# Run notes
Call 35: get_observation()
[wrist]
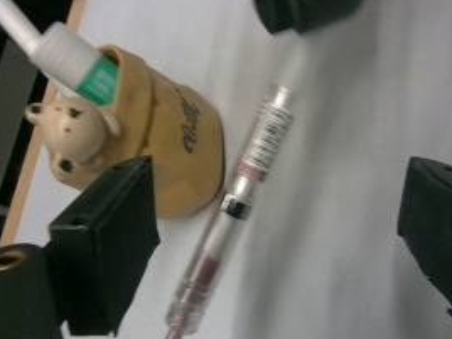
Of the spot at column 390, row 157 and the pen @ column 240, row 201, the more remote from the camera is the spot at column 390, row 157.
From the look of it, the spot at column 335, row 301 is 157 mm from the camera.
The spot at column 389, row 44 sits 175 mm from the camera.
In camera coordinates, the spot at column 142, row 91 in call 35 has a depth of 184 mm.
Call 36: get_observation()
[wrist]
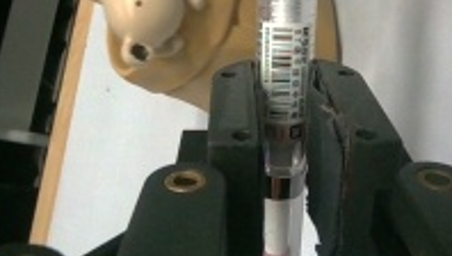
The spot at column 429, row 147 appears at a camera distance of 172 mm.
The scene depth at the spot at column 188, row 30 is 166 mm.
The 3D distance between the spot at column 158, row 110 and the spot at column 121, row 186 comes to 59 mm.
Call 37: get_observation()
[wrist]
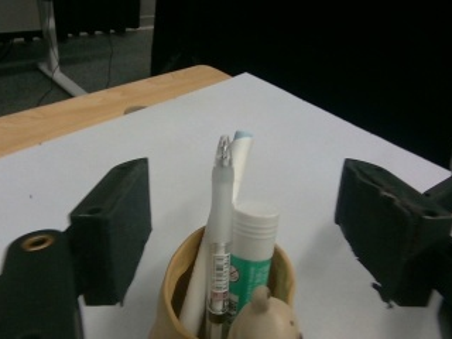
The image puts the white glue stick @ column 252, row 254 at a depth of 158 mm.
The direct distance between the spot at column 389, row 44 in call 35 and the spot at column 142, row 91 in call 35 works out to 124 mm.
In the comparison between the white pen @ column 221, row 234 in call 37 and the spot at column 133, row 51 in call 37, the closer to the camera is the white pen @ column 221, row 234 in call 37.
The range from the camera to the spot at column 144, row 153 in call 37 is 337 mm.
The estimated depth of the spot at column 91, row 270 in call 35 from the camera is 69 mm.
